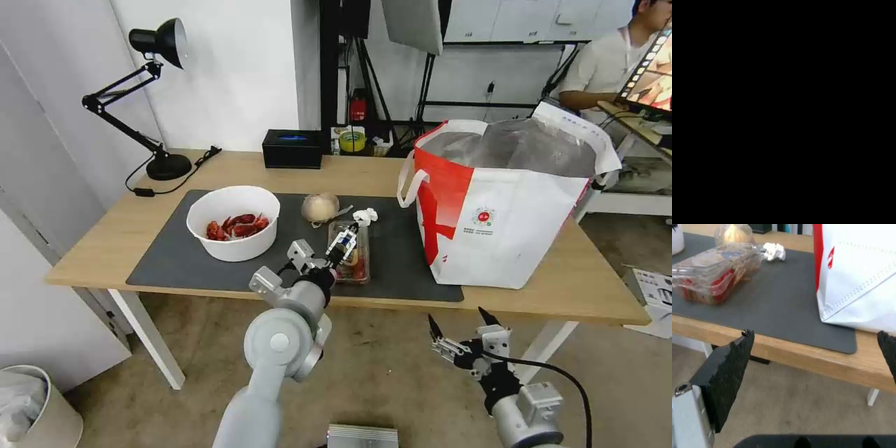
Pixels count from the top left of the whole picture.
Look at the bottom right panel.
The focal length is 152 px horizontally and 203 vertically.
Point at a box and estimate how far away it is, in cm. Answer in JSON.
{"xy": [710, 270], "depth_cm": 27.3}
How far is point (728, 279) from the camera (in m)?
0.275
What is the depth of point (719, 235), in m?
0.422
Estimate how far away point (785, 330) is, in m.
0.242
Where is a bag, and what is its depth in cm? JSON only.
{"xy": [888, 276], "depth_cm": 19.7}
